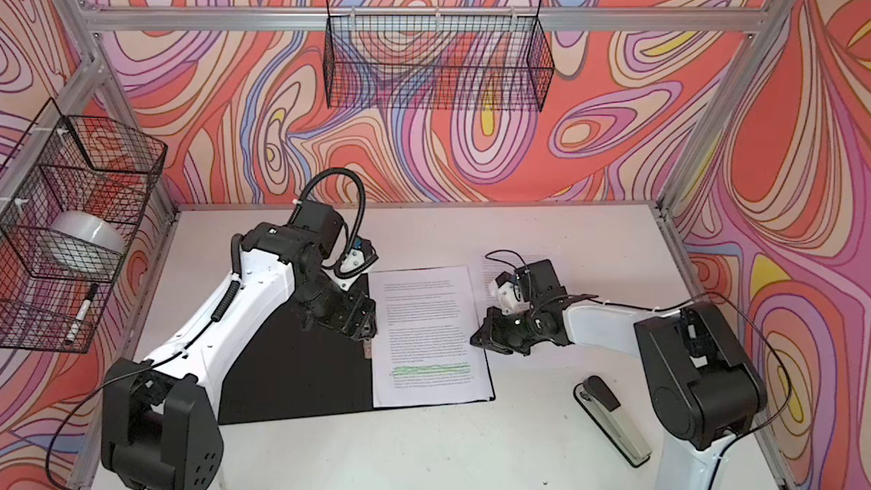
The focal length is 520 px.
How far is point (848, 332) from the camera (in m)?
0.77
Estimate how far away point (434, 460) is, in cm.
86.1
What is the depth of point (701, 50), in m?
1.00
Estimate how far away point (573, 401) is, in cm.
92.6
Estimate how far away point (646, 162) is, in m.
1.21
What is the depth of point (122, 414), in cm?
46.0
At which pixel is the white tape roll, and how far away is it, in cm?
(111, 236), 75.5 cm
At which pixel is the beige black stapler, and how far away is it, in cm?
(593, 391), 89.7 cm
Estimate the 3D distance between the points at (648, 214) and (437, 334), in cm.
62.0
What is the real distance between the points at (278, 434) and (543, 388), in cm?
47.3
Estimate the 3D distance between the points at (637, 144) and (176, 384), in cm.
107.9
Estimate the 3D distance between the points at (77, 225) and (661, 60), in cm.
106.6
